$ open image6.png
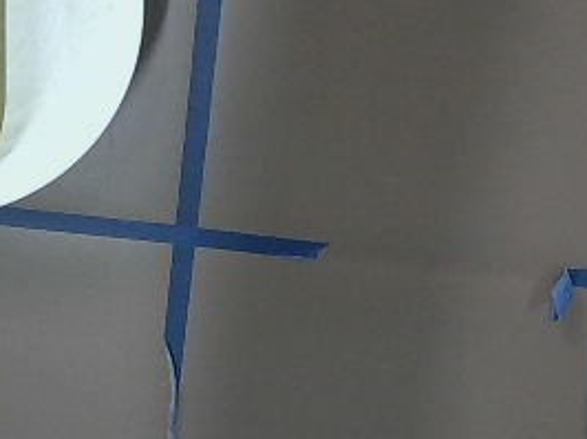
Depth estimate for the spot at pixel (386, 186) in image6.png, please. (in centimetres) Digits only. 45.2
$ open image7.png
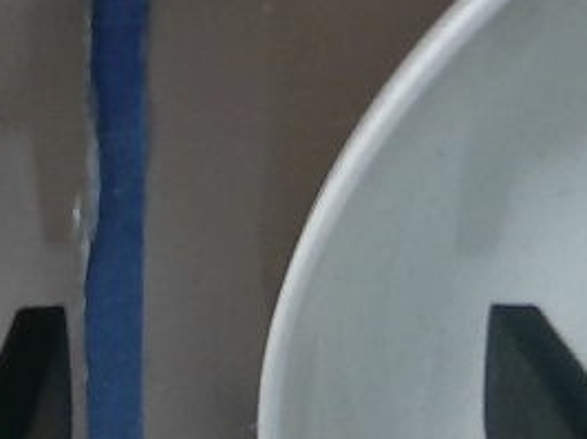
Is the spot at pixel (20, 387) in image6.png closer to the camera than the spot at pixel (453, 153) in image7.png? No.
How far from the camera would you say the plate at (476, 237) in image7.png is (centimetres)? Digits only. 18.1
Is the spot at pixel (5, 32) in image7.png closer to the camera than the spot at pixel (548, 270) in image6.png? Yes.
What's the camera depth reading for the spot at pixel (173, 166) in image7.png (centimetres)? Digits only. 16.6
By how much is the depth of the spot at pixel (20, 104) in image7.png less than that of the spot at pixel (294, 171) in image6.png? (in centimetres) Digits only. 29.4
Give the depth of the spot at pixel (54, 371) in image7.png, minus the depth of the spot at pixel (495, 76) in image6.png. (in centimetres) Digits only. -29.0
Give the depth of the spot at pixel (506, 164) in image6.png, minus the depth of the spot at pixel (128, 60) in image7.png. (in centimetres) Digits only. 29.3
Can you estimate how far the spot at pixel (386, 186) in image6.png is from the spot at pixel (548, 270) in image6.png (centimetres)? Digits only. 8.3
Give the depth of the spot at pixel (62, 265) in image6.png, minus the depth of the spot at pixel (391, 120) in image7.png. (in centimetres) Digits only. 31.9
